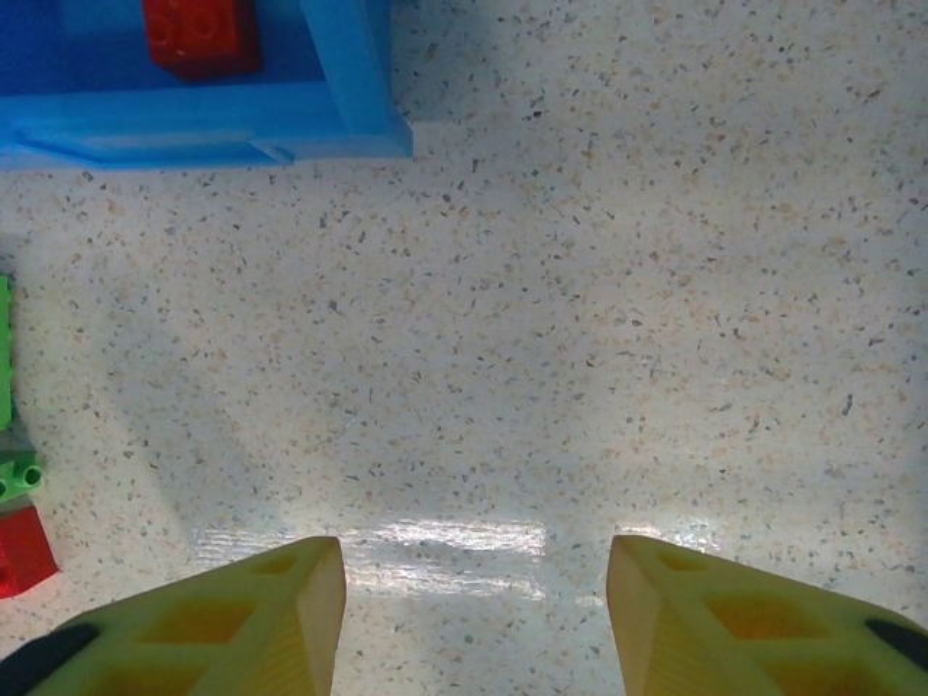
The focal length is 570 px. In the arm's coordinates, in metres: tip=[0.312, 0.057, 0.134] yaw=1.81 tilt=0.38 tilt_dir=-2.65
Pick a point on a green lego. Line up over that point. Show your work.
Green lego: at (21, 467)
Where the gripper would land: (505, 416)
Gap right in the image ≈ -0.198 m
Gap up in the image ≈ -0.021 m
Image right, in the arm's axes = (cos(yaw), sin(yaw)) = (cos(1.81), sin(1.81)) = (-0.237, 0.972)
Image up, in the arm's axes = (-sin(yaw), cos(yaw)) = (-0.972, -0.237)
Move = gap right × image right + gap up × image up = -0.198 × (-0.237, 0.972) + (-0.021) × (-0.972, -0.237) = (0.067, -0.187) m
Target = tip + move = (0.312, 0.057) + (0.067, -0.187) = (0.379, -0.130) m
Distance to move = √(0.067² + (-0.187)²) = 0.199 m
Lined up before moving (within 0.02 m)? 0.199 ≥ 0.02, so no
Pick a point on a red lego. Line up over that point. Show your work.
Red lego: at (200, 39)
Where the gripper would land: (505, 416)
Gap right in the image ≈ -0.099 m
Gap up in the image ≈ 0.132 m
Image right, in the arm's axes = (cos(yaw), sin(yaw)) = (cos(1.81), sin(1.81)) = (-0.237, 0.972)
Image up, in the arm's axes = (-sin(yaw), cos(yaw)) = (-0.972, -0.237)
Move = gap right × image right + gap up × image up = -0.099 × (-0.237, 0.972) + 0.132 × (-0.972, -0.237) = (-0.105, -0.128) m
Target = tip + move = (0.312, 0.057) + (-0.105, -0.128) = (0.207, -0.071) m
Distance to move = √((-0.105)² + (-0.128)²) = 0.166 m
Lined up before moving (within 0.02 m)? 0.166 ≥ 0.02, so no
